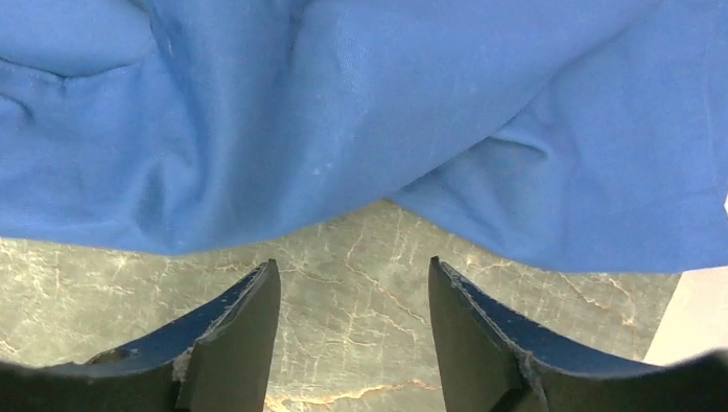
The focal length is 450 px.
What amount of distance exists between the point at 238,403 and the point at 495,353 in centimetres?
5.7

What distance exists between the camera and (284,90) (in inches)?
6.79

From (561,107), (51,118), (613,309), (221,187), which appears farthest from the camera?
(613,309)

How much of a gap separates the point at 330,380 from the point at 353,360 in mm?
17

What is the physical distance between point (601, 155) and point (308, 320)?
0.763ft

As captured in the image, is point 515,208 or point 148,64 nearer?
point 148,64

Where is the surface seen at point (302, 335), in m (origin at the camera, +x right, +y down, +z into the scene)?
(-0.034, 0.072, 0.249)

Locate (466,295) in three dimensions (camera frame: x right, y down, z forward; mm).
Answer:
(25, 22, 109)

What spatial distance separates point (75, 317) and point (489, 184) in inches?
9.27

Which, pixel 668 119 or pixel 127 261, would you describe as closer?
pixel 127 261

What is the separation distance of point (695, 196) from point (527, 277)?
153 millimetres

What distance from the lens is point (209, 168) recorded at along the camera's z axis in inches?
6.22

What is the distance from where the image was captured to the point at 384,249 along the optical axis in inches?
10.47

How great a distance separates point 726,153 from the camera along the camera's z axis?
0.359 m

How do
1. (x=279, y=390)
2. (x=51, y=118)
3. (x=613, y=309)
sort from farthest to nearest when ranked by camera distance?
(x=613, y=309), (x=279, y=390), (x=51, y=118)

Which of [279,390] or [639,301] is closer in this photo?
[279,390]

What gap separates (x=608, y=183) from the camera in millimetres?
321

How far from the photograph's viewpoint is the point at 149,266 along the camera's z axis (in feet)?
0.728

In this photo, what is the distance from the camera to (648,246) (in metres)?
0.326

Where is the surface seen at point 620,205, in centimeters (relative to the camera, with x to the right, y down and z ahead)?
(18.4, 0.0, 32.3)

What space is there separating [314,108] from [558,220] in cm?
19.3

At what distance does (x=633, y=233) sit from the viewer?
0.324 meters

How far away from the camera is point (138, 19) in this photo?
0.203 meters
